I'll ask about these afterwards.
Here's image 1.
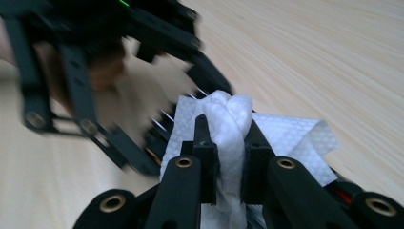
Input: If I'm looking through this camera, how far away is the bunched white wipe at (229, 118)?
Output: 8 centimetres
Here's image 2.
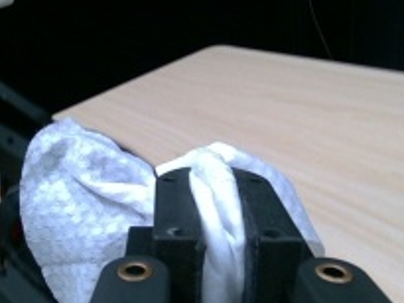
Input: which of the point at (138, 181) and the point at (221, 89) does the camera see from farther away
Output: the point at (221, 89)
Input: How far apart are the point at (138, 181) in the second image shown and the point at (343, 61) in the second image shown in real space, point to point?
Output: 161 centimetres
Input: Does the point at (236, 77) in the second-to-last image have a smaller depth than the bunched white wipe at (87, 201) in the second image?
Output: no
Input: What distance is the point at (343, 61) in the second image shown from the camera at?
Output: 160 centimetres
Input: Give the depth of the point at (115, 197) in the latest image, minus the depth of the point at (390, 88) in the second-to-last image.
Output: -9 centimetres
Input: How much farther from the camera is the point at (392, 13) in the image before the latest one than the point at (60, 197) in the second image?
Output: 19 centimetres
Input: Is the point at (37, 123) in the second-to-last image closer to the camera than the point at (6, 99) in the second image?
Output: yes
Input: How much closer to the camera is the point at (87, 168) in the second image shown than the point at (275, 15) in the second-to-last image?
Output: 19 centimetres
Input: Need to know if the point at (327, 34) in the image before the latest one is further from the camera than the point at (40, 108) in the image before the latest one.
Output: yes
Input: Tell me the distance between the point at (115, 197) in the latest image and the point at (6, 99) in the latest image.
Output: 10 centimetres
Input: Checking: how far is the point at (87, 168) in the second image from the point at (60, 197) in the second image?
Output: 1 centimetre
